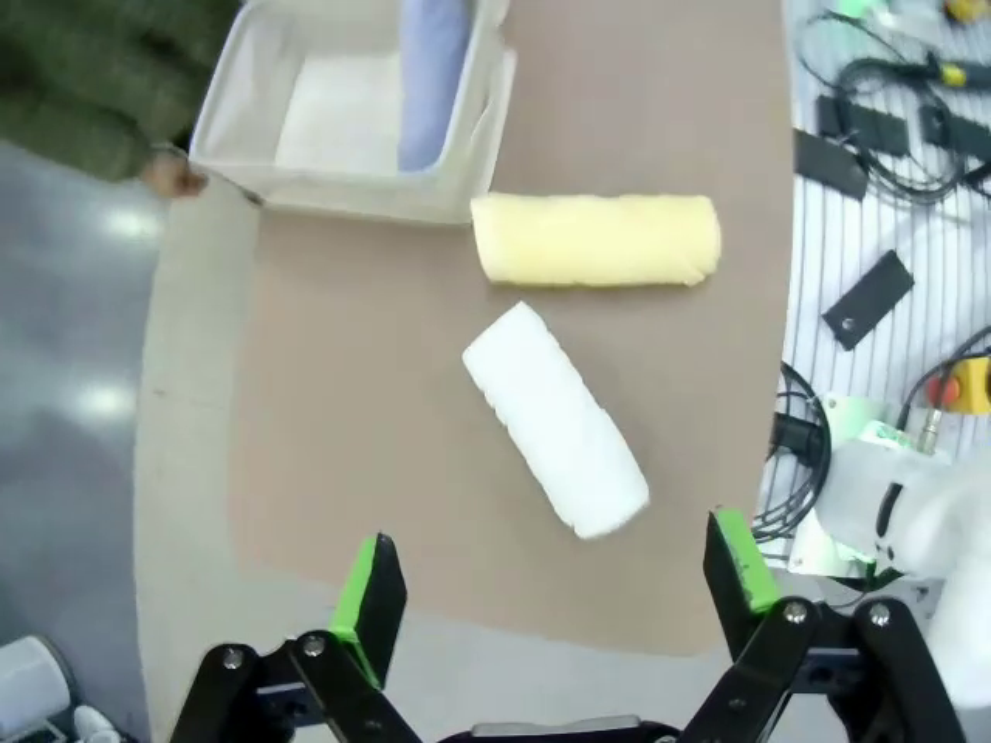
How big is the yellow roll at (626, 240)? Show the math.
Real span ≈ 21.9 cm
Edges: (475, 239), (718, 241)
Apparent span = √((718 - 475)² + (241 - 239)²) = 243 px
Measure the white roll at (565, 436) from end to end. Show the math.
Real span ≈ 21.2 cm
Edges: (494, 322), (621, 526)
Apparent span = √((621 - 494)² + (526 - 322)²) = 240 px
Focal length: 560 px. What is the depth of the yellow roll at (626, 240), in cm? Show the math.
Depth = focal length × real span / apparent span = 560 × 21.9 / 243 = 50.5 cm
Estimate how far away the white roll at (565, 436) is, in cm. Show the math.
Depth = focal length × real span / apparent span = 560 × 21.2 / 240 = 49.5 cm
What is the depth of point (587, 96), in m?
0.547
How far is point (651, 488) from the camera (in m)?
0.540
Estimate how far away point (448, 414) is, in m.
0.577
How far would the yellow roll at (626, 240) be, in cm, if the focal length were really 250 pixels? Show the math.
Depth = focal length × real span / apparent span = 250 × 21.9 / 243 = 22.5 cm
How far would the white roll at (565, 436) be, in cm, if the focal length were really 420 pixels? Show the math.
Depth = focal length × real span / apparent span = 420 × 21.2 / 240 = 37.1 cm
